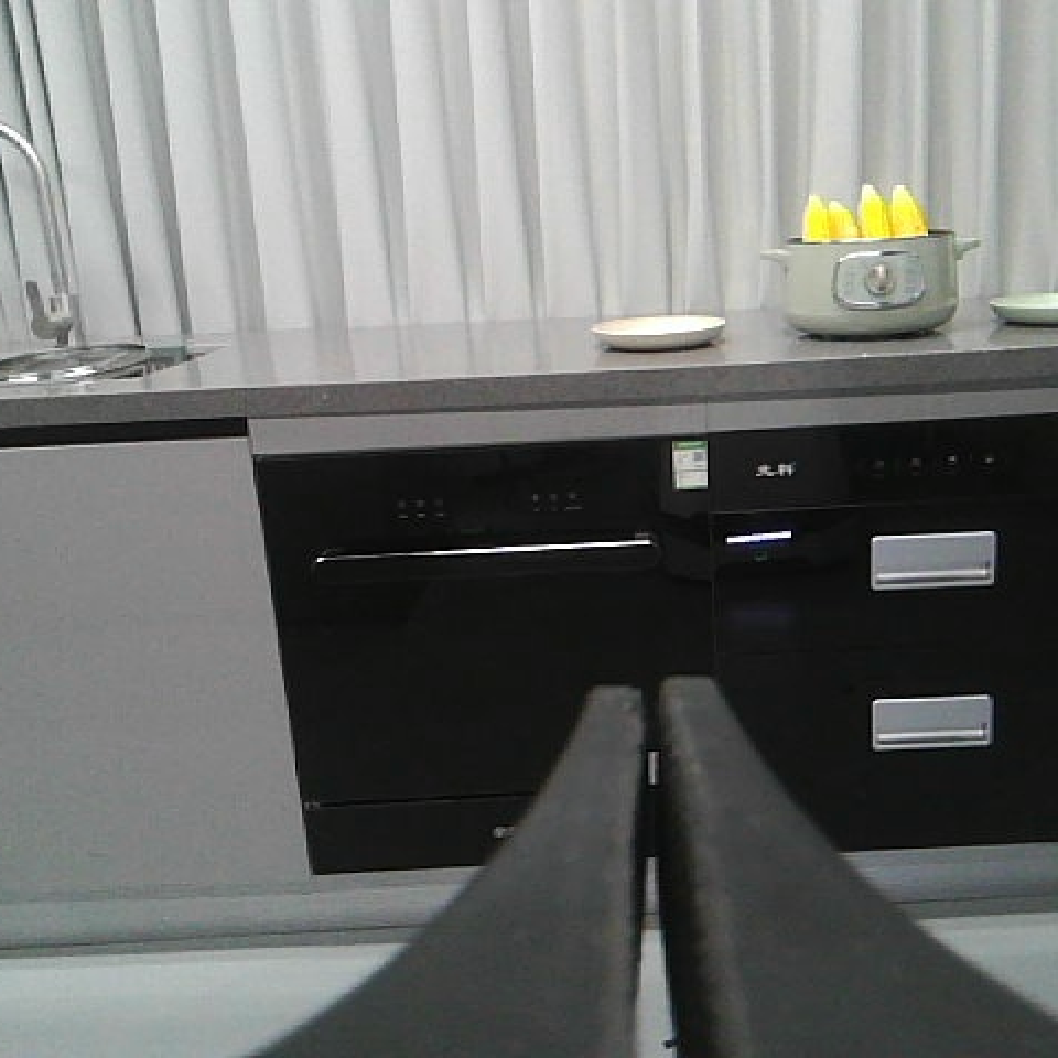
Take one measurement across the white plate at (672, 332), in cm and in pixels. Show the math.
True span: about 17.3 cm
Edges: (594, 332), (719, 332)
Span in the image = 719 - 594 = 125 px
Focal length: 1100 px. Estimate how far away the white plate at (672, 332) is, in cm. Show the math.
Distance from the camera = focal length * true span / span in the image = 1100 * 17.3 / 125 = 152.2 cm
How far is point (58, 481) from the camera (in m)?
1.381
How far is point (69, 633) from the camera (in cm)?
143.6
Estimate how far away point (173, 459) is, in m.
1.377
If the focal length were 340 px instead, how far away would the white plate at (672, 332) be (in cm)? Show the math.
Distance from the camera = focal length * true span / span in the image = 340 * 17.3 / 125 = 47.1 cm
